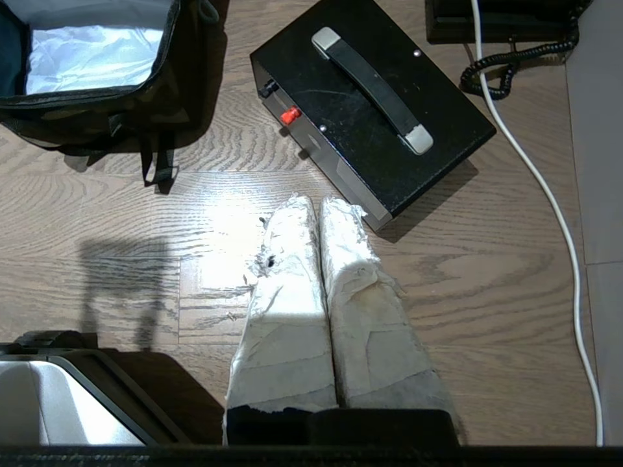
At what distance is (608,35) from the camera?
0.611 meters

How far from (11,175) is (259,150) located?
410mm

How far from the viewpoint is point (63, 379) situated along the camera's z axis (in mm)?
360

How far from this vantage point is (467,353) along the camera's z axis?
0.634 meters

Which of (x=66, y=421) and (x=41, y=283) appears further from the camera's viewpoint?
(x=41, y=283)

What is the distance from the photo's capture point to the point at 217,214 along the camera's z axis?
650mm

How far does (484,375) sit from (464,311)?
9.7 cm

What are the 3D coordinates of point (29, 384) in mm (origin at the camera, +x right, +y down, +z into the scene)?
(-256, 137, 358)

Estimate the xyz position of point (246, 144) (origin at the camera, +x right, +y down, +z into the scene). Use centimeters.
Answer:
(-10.5, -14.2, 66.9)

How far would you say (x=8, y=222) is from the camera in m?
0.637

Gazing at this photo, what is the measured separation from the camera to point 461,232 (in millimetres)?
653

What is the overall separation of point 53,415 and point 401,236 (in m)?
0.495

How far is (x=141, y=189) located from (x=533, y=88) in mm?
644

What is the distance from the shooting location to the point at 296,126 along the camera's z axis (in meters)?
0.597

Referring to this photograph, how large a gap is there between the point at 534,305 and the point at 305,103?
0.449 meters

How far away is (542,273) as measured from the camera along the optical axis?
2.139ft

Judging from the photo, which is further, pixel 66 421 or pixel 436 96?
pixel 436 96

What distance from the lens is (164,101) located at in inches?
21.71

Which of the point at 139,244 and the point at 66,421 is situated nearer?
the point at 66,421

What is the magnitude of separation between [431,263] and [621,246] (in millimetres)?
243

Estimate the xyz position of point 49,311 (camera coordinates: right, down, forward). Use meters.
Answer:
(-0.408, 0.121, 0.620)
